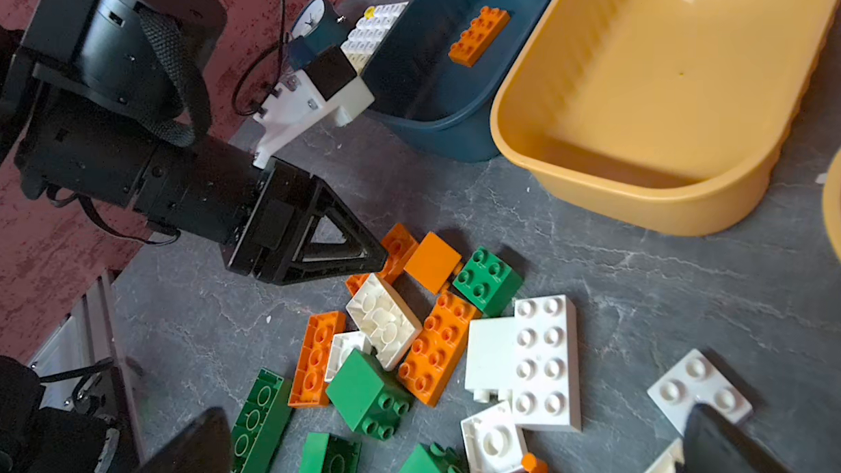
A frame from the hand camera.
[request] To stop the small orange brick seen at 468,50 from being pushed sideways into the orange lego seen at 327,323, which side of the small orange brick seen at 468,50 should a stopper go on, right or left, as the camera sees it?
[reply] left
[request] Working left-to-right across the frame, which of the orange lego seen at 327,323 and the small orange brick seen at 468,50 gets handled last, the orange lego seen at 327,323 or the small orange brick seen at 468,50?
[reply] the small orange brick
